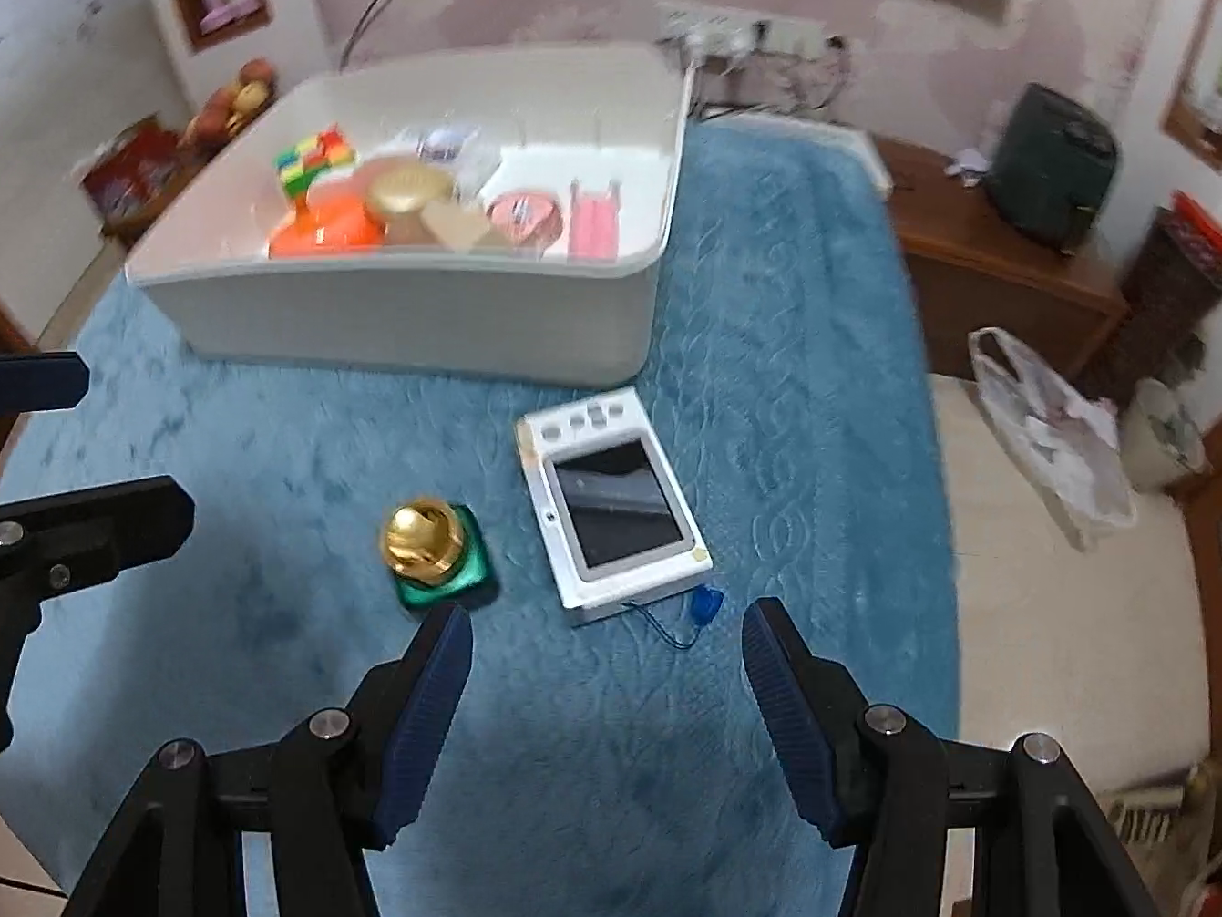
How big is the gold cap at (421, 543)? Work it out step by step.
Real size: about 3.1 cm
Edges: (404, 578), (443, 501)
Apparent size = sqrt((443 - 404)^2 + (578 - 501)^2) = 86 px
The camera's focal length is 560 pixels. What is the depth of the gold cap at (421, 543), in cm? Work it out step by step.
Distance = focal length * real size / apparent size = 560 * 3.1 / 86 = 20.2 cm
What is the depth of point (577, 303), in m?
0.21
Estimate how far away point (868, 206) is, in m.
0.34
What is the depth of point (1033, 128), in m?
0.69
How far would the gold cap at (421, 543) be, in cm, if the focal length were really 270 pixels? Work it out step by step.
Distance = focal length * real size / apparent size = 270 * 3.1 / 86 = 9.7 cm
